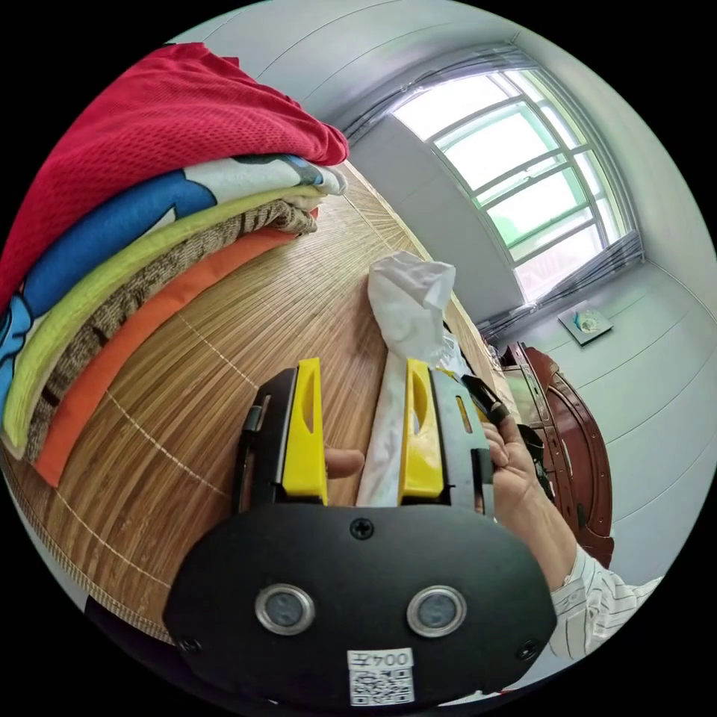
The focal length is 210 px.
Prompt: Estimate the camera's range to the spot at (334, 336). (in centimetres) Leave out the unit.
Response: 27.0

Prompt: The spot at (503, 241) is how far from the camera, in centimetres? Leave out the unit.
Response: 189.8

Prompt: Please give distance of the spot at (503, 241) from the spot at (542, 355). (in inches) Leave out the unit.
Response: 55.7

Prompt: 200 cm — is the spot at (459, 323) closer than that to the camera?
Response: yes

